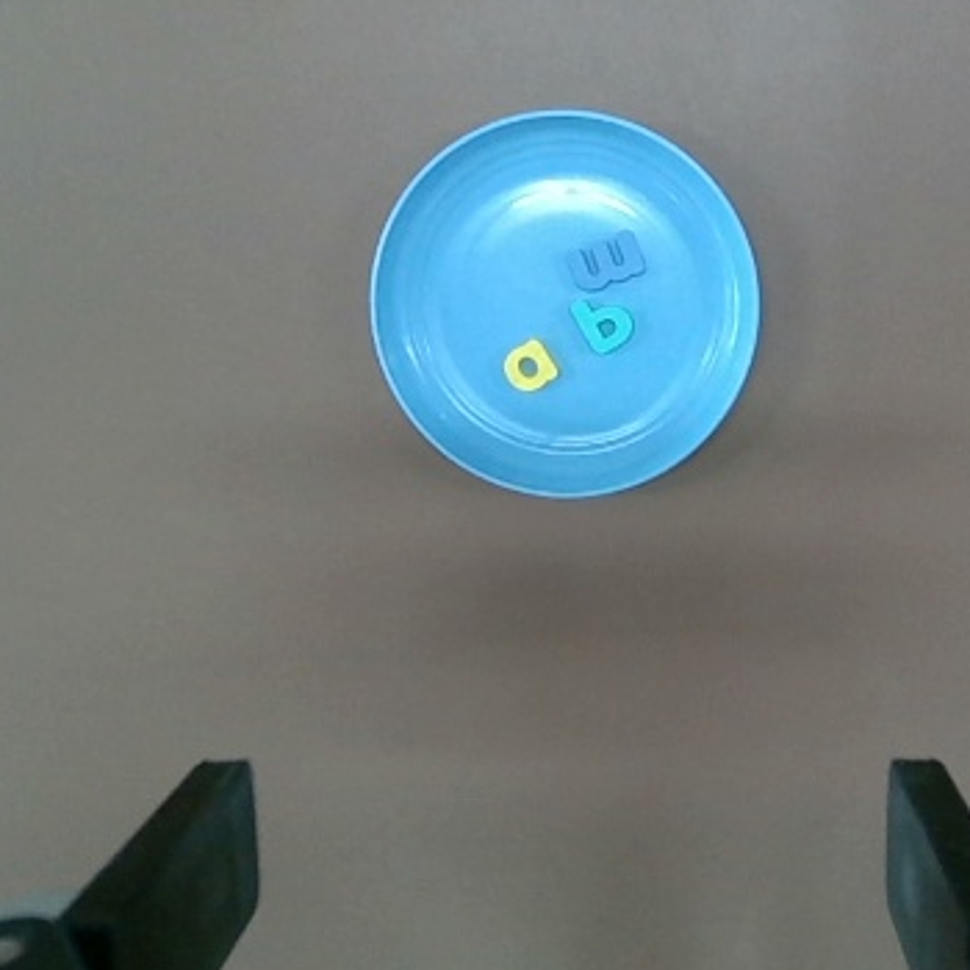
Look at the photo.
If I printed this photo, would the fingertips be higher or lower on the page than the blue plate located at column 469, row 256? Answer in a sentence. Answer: The fingertips are lower in the photo.
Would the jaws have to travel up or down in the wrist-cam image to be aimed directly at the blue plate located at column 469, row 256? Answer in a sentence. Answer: Shift up, then it points at the blue plate located at column 469, row 256.
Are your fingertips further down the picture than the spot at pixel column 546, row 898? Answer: No.
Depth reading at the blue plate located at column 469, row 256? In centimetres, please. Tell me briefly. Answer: About 55.8 centimetres from the camera.
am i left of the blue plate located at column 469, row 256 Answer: no
